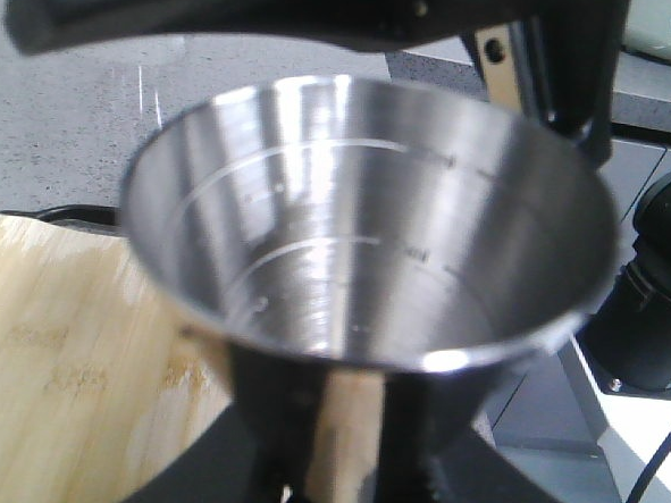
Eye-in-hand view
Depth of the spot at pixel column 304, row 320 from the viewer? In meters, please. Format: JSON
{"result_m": 0.126}

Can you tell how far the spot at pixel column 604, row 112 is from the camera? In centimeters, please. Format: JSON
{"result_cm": 10.8}

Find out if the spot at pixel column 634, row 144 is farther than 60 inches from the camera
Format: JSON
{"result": false}

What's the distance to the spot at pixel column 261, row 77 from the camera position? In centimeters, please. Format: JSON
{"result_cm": 50.0}

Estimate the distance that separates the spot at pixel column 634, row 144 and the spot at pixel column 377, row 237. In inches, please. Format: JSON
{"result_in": 29.7}

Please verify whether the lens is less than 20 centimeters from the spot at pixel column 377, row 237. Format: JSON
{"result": true}

